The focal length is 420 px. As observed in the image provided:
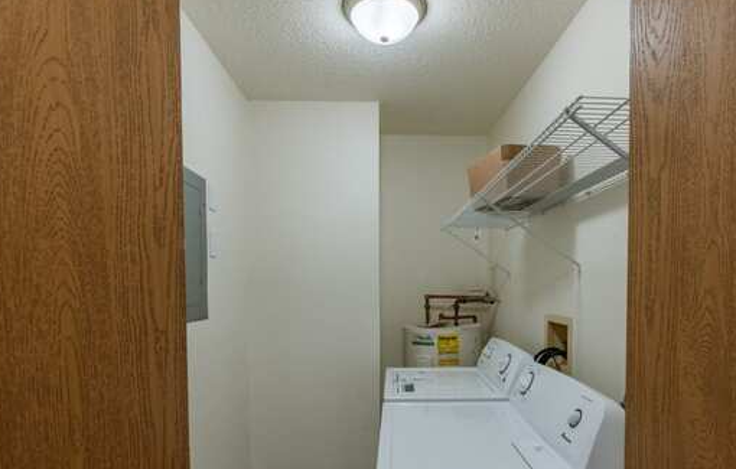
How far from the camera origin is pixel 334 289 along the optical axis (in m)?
2.55

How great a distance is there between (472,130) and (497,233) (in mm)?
787

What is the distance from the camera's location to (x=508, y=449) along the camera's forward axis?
4.17 feet

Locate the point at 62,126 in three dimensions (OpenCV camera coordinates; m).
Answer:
(-0.43, -0.15, 0.65)

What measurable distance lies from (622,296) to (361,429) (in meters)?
1.79

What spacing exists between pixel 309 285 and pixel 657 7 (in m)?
2.16

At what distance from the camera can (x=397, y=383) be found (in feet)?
6.74

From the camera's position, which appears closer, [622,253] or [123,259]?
[123,259]

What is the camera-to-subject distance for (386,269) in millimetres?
3146

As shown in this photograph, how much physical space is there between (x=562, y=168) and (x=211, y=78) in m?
1.64

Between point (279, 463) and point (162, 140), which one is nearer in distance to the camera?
point (162, 140)

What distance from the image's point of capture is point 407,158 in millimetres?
3187

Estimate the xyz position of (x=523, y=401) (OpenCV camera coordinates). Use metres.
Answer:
(0.63, 0.68, 1.60)

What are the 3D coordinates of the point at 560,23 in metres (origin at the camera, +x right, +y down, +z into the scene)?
(0.79, -0.86, 1.71)

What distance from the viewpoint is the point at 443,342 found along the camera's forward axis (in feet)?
7.94

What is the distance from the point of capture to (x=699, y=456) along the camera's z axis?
0.54 metres

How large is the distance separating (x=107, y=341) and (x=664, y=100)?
967 mm

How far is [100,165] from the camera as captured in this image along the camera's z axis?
0.67m

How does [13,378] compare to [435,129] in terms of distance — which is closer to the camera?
[13,378]

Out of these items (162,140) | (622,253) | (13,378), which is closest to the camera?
(13,378)

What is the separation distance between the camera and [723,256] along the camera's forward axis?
52 cm

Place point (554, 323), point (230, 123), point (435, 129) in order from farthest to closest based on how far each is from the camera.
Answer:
point (435, 129) > point (230, 123) > point (554, 323)

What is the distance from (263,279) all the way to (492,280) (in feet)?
5.15
